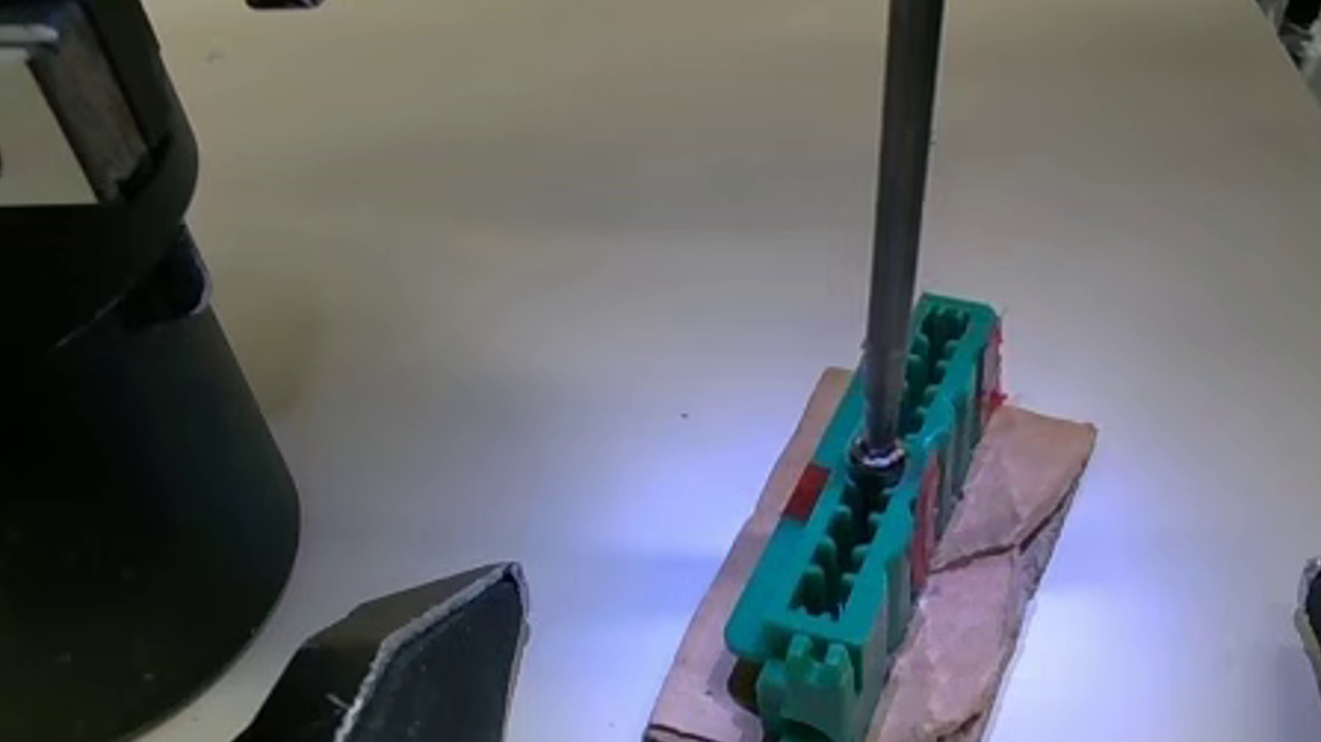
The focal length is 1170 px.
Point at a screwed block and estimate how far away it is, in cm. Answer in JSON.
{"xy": [831, 592], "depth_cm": 9.4}
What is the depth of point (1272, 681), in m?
0.100
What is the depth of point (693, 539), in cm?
11.3
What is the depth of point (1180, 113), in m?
0.162
